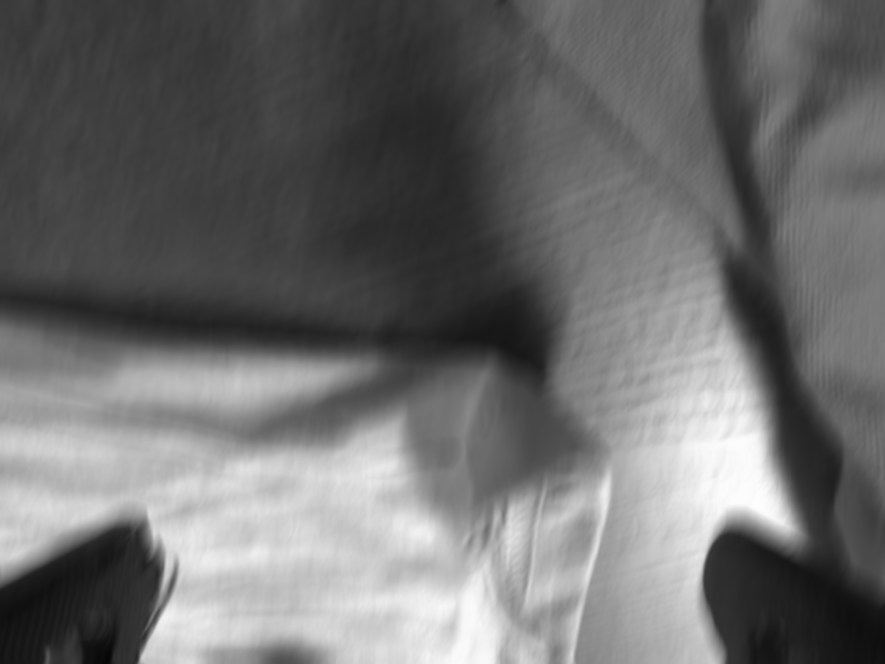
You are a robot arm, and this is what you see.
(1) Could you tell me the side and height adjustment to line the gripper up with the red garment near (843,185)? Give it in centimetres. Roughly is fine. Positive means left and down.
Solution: [-7, -5]
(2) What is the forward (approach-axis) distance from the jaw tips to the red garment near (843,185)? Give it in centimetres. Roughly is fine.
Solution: 3
